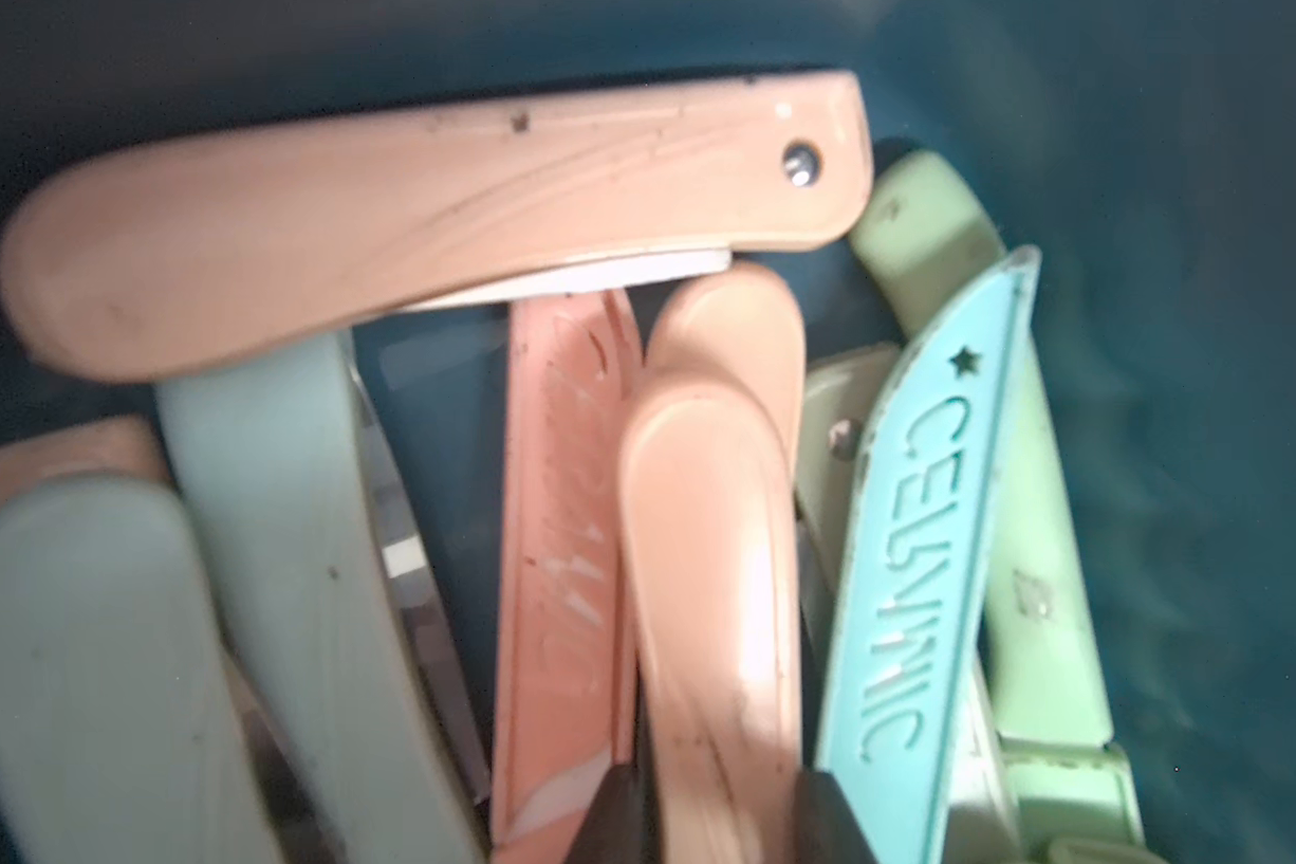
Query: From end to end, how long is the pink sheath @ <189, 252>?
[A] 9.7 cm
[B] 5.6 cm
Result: A
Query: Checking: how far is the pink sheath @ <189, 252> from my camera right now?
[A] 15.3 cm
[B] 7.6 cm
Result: B
